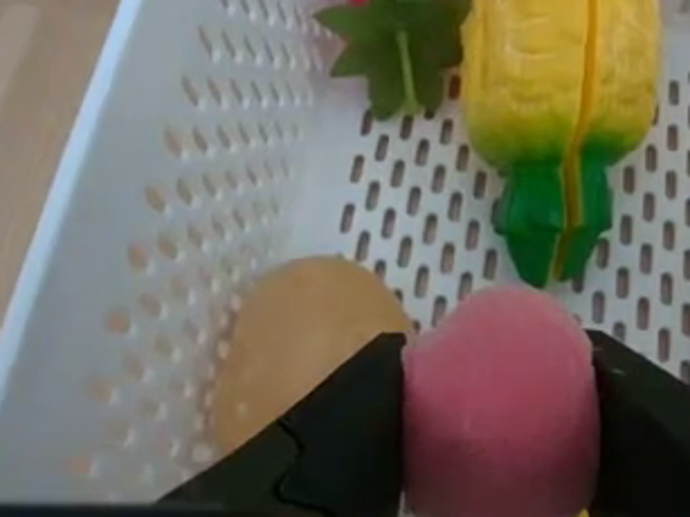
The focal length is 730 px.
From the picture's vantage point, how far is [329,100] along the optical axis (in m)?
0.20

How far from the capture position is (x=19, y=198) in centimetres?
20.6

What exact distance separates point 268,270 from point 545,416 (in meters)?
0.10

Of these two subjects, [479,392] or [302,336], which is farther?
[302,336]

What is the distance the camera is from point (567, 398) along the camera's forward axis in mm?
85

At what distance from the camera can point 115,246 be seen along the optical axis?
113mm

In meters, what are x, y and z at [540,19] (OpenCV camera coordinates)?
(0.043, -0.052, 0.154)

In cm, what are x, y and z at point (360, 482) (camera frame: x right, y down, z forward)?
(0.2, 2.1, 7.1)

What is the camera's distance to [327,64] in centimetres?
19.2

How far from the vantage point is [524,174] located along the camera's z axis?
0.16m

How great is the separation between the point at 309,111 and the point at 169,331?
3.14 inches

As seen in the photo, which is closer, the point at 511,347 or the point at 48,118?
the point at 511,347

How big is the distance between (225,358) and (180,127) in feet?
0.16

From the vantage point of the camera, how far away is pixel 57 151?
21.0 centimetres

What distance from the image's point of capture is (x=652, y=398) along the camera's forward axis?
7.7 centimetres

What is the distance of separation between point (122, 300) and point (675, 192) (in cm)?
13.6
